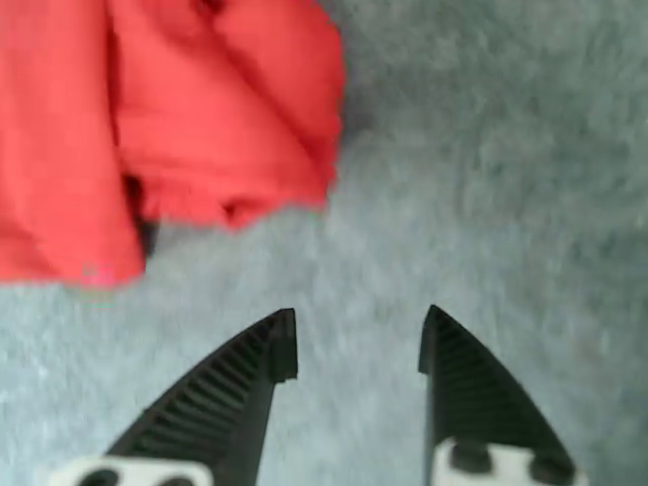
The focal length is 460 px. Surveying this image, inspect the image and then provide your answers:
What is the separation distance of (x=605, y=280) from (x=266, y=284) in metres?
0.145

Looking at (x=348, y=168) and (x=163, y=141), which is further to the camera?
(x=348, y=168)

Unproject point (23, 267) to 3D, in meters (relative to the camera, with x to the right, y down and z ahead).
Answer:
(-0.121, 0.010, 0.185)

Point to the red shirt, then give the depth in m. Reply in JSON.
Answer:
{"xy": [201, 122], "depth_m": 0.157}

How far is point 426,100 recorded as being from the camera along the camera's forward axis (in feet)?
0.609

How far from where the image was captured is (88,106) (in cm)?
15.8

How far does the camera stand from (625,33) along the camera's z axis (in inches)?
6.78

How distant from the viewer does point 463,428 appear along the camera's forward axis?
0.276 feet

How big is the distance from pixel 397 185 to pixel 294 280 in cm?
6.3

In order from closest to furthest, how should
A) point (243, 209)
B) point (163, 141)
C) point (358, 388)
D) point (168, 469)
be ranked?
point (168, 469) < point (163, 141) < point (243, 209) < point (358, 388)

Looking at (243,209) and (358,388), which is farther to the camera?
(358,388)

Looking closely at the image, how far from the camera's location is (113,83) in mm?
159

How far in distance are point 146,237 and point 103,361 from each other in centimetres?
7.0

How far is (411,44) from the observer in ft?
0.598

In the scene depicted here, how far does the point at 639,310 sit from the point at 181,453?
0.194m

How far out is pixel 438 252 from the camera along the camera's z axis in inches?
7.77

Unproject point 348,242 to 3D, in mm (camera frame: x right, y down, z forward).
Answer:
(12, -1, 201)

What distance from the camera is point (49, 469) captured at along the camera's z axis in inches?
9.71
